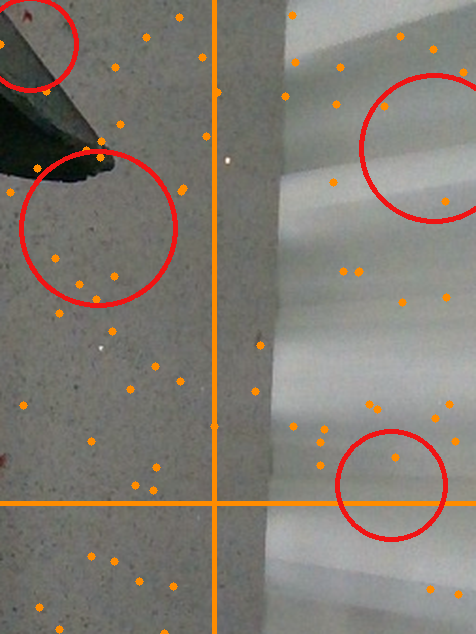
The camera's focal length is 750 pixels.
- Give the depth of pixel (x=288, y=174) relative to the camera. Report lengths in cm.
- Roughly 66.6 cm
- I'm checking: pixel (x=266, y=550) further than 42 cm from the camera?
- Yes
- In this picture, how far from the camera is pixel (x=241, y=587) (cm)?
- Roughly 58.3 cm
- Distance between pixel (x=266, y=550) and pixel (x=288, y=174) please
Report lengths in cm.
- Roughly 32.2 cm
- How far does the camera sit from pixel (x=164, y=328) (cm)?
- Roughly 51.3 cm
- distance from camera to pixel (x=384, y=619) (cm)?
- Roughly 56.2 cm
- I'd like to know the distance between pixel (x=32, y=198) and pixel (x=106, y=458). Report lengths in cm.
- Roughly 15.8 cm
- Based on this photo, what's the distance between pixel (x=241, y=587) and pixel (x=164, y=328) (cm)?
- Roughly 22.7 cm
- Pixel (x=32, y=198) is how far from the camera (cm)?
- Roughly 41.9 cm
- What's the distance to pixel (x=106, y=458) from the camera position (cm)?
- Roughly 45.7 cm
